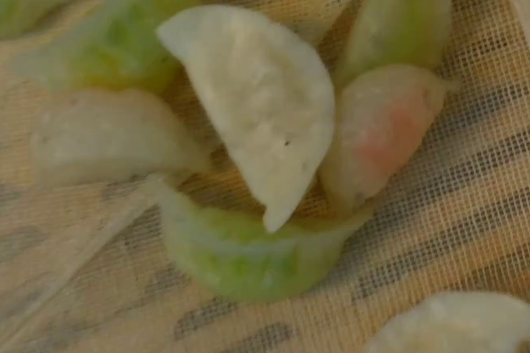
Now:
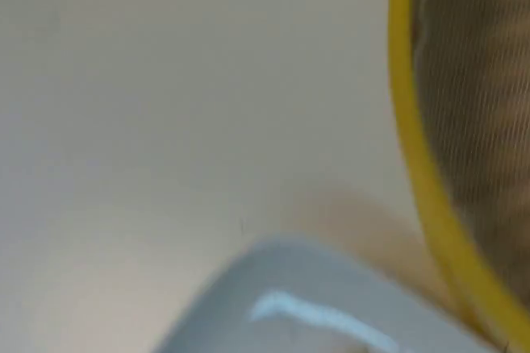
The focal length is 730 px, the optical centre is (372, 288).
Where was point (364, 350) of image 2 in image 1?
out of view
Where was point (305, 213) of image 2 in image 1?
out of view
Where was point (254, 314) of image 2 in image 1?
out of view
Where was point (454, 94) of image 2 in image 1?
out of view
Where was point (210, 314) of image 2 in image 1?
out of view
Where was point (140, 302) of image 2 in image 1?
out of view
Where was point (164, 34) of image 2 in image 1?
out of view
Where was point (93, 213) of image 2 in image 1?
out of view
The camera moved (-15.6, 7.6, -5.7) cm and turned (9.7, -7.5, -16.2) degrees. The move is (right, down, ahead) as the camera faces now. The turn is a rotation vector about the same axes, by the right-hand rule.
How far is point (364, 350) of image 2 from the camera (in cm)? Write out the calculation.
In image 1: out of view, so can't triangulate
Depth ≈ 28.9 cm
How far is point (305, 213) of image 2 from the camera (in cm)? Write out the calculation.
In image 1: out of view, so can't triangulate
Depth ≈ 30.7 cm
